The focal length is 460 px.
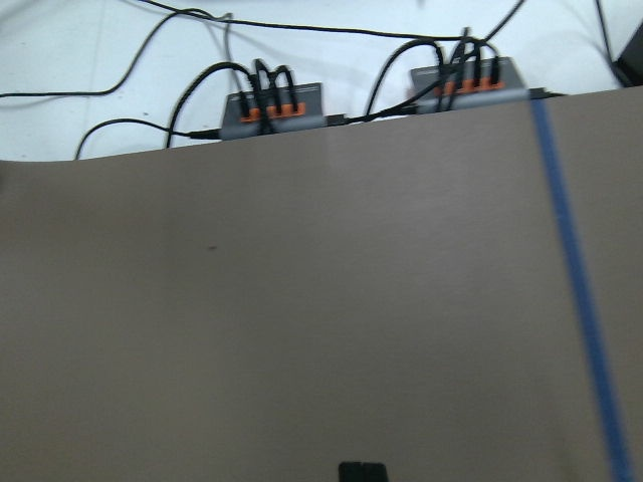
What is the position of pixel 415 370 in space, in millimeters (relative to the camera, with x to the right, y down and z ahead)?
(52, 73, 258)

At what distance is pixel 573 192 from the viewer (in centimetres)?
28.6

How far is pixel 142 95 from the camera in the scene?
1.595 ft

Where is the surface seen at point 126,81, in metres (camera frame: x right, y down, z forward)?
(-0.210, -0.169, 0.495)

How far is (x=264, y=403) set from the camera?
0.26 metres

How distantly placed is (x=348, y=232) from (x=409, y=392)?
0.10 metres

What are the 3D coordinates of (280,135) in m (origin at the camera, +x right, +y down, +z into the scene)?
(-0.029, -0.073, 0.325)

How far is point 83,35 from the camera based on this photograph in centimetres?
52.9

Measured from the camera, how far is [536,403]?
24.5 cm

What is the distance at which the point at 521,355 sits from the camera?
0.26 metres

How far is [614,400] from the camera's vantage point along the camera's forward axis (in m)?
0.24

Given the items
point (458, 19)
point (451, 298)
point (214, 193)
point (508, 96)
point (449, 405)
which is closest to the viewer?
point (449, 405)

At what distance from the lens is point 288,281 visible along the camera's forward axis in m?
0.28

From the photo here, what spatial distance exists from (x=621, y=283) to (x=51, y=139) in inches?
20.33

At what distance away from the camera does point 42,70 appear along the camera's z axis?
1.693 feet

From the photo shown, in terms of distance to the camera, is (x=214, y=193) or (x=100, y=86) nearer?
(x=214, y=193)

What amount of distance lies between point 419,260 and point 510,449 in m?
0.11

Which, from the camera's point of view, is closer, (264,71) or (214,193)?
(214,193)

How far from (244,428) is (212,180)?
0.16m

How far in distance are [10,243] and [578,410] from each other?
14.37 inches

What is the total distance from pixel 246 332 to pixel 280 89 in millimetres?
229

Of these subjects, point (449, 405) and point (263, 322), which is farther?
point (263, 322)

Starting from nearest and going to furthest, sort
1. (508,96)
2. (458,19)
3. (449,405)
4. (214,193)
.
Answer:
1. (449,405)
2. (214,193)
3. (508,96)
4. (458,19)
